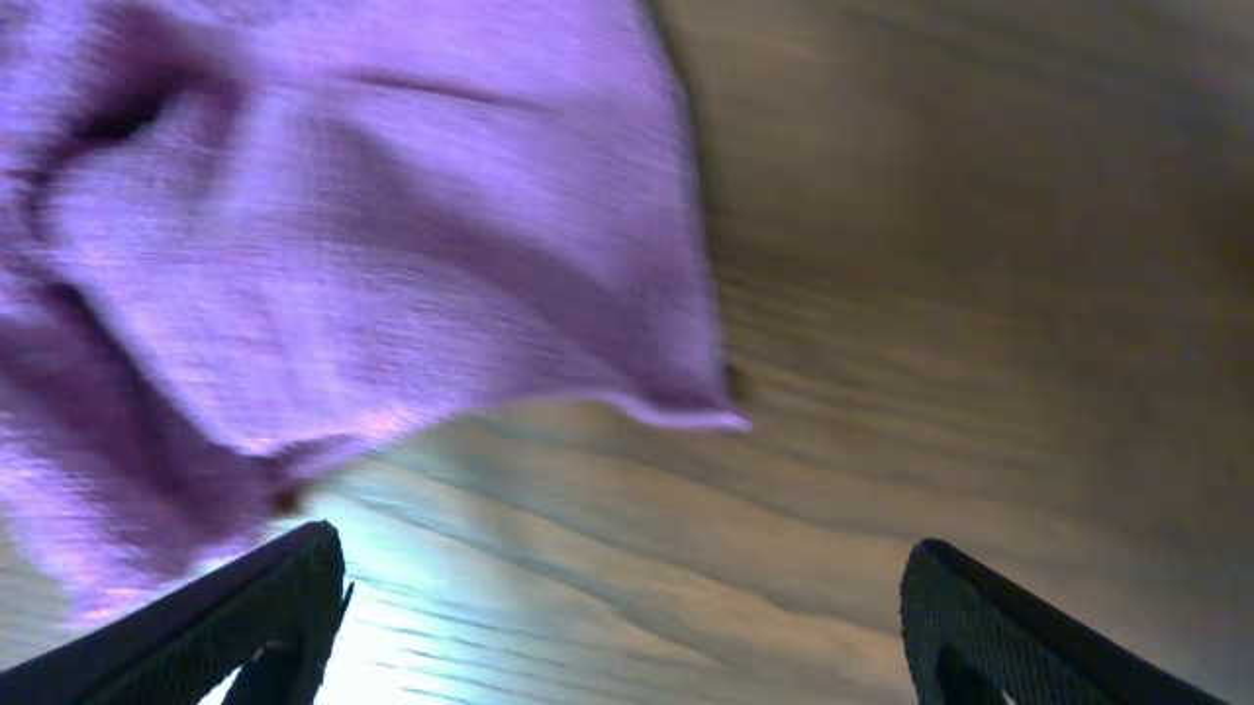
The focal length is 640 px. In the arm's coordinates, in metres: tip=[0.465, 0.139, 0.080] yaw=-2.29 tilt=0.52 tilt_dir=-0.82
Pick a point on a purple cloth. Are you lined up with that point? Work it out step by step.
Purple cloth: at (349, 222)
Where the gripper would land: (605, 497)
Gap right in the picture ≈ -0.065 m
Gap up in the picture ≈ 0.072 m
Picture right, in the arm's axes = (cos(yaw), sin(yaw)) = (cos(-2.29), sin(-2.29)) = (-0.659, -0.752)
Picture up, in the arm's axes = (-sin(yaw), cos(yaw)) = (0.752, -0.659)
Move = gap right × picture right + gap up × picture up = -0.065 × (-0.659, -0.752) + 0.072 × (0.752, -0.659) = (0.097, 0.001) m
Goal = tip + move = (0.465, 0.139) + (0.097, 0.001) = (0.562, 0.140) m
Distance to move = √(0.097² + 0.001²) = 0.097 m
Lined up (within 0.02 m)? 0.097 ≥ 0.02, so no
